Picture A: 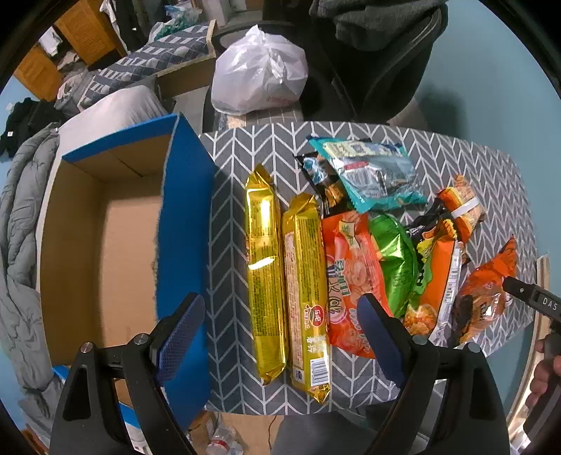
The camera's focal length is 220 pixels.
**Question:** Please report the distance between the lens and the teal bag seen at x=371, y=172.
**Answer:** 0.204 metres

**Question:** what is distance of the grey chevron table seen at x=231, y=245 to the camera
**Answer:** 0.235 metres

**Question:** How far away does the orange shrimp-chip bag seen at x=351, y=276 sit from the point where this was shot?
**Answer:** 0.164 metres

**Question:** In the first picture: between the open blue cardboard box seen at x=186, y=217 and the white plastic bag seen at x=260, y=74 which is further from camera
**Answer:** the white plastic bag

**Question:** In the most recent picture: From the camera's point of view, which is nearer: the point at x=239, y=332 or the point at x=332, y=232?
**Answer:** the point at x=332, y=232

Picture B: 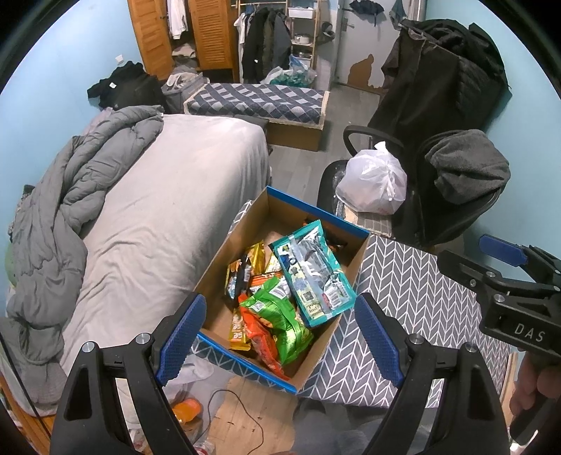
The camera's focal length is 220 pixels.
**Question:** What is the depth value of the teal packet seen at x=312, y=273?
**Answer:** 0.325 metres

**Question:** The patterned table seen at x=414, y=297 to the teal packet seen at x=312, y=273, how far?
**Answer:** 0.286 metres

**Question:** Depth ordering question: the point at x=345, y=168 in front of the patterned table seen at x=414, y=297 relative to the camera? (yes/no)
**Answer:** no

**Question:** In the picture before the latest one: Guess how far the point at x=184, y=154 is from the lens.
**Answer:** 0.160 metres

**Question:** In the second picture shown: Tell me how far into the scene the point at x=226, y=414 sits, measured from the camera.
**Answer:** 0.782 metres

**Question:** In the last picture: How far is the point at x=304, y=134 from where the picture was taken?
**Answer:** 1.453 metres

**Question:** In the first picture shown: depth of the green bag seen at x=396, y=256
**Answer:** 0.169 metres

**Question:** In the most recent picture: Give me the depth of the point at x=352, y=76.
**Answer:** 2.095 metres

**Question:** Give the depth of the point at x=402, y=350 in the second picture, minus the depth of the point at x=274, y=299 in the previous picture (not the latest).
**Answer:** -0.107 metres

